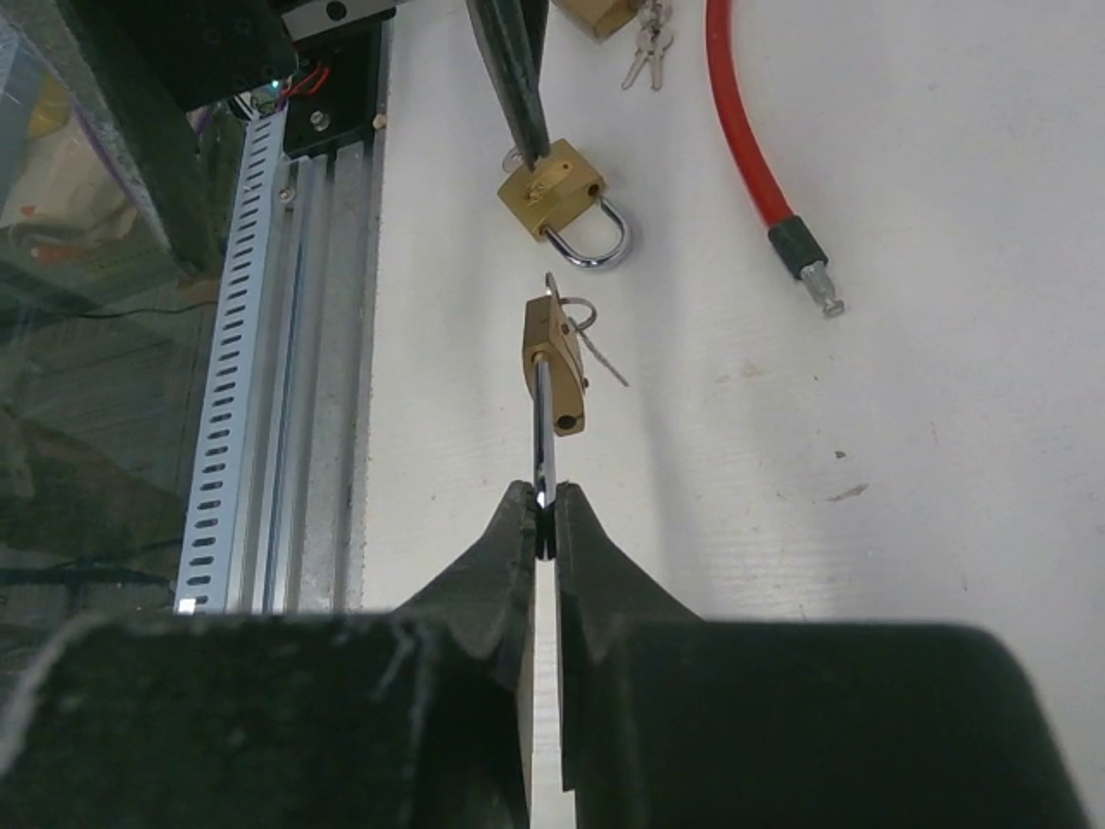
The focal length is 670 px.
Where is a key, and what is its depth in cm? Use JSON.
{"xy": [662, 42], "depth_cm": 38.0}
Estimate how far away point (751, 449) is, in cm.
29.0
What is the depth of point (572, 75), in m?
0.40
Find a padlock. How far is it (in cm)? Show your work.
Pixel: (546, 197)
Edge pixels: (539, 239), (605, 183)
Size in the image = √((605 − 539)² + (239 − 183)²) = 87 px
Actual size ≈ 4.5 cm
Depth = focal length × actual size ÷ size in the image = 670 × 4.5 ÷ 87 = 34.7 cm
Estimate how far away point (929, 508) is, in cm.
25.9
